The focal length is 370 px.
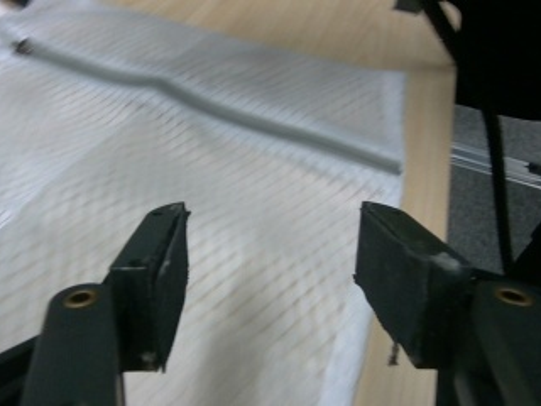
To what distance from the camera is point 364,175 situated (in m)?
0.20

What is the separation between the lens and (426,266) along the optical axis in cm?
7.2

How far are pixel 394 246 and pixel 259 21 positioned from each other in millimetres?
253

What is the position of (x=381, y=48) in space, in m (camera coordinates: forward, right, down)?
(0.275, 0.081, -0.114)

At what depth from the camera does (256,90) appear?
0.736 feet

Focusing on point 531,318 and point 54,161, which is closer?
point 531,318

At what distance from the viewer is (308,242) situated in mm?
167

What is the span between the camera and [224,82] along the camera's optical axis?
0.742 feet

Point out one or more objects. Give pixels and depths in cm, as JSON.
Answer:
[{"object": "zipper", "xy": [207, 104], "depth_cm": 21.3}]

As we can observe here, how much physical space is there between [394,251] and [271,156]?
0.398ft

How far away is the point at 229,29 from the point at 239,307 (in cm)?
21.1

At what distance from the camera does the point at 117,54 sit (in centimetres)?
23.3

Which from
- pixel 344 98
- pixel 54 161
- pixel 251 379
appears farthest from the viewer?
pixel 344 98

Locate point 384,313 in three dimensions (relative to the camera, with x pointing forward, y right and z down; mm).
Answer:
(87, 26, 26)

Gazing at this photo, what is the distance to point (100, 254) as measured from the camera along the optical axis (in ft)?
0.49

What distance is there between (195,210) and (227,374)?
0.238 feet

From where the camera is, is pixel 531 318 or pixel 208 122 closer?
pixel 531 318

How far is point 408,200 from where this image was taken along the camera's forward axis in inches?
7.50
